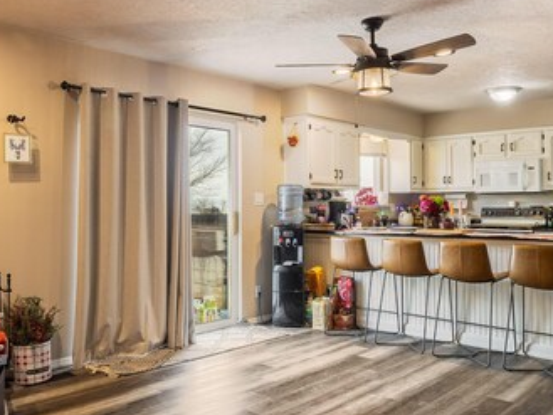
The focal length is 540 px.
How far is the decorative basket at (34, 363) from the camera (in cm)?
367.4
